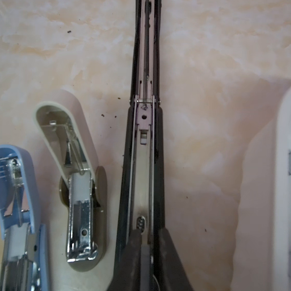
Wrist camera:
Tell me if the tool tip is pointed at the small beige stapler at pixel (75, 151) with no more than 3 centimeters of miss.
a) No
b) Yes

a

How far from the tips of my gripper is the small blue stapler at pixel (9, 188)?
a) 18.5 centimeters
b) 10.4 centimeters

b

With respect to the TCP, which is closer, the white tray at pixel (281, 172) or the long black stapler at pixel (146, 65)?
a) the white tray
b) the long black stapler

a

